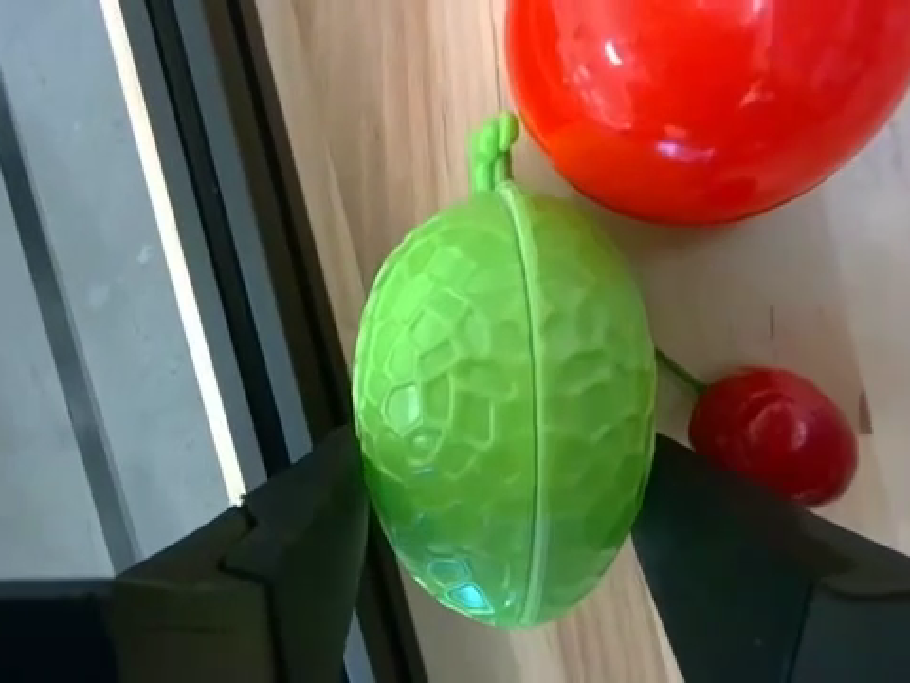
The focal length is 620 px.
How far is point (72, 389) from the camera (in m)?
1.349
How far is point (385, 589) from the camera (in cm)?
13.7
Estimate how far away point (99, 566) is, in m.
1.383
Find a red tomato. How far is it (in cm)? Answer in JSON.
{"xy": [702, 103], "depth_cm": 7.3}
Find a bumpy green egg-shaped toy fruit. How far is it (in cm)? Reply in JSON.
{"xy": [503, 353], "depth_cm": 7.9}
